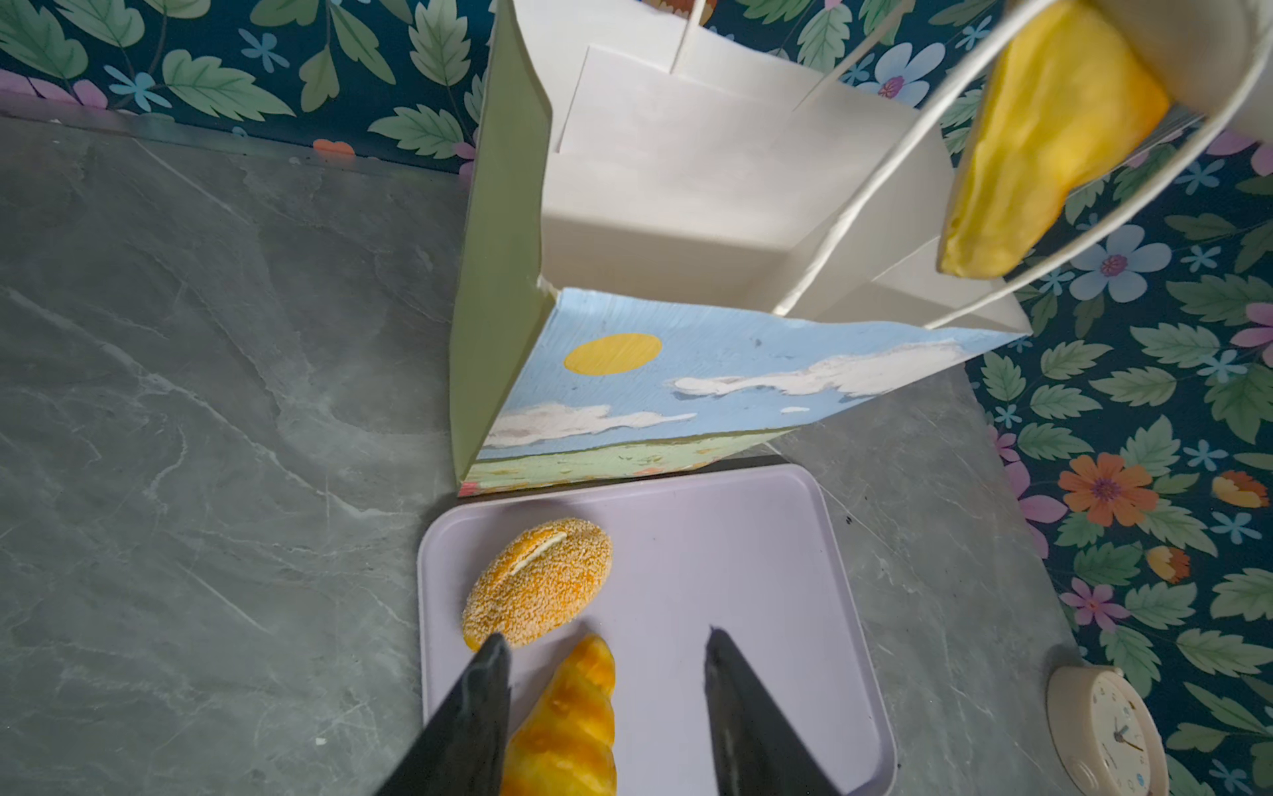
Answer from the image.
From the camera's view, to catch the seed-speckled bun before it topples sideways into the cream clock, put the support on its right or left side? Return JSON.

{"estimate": "right"}

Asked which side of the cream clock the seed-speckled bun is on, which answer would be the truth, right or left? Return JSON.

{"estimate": "left"}

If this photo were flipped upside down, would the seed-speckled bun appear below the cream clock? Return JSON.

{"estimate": "yes"}

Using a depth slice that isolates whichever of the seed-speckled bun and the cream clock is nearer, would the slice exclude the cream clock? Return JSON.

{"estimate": "yes"}

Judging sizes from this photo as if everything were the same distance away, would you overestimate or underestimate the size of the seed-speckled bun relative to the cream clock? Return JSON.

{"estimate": "overestimate"}

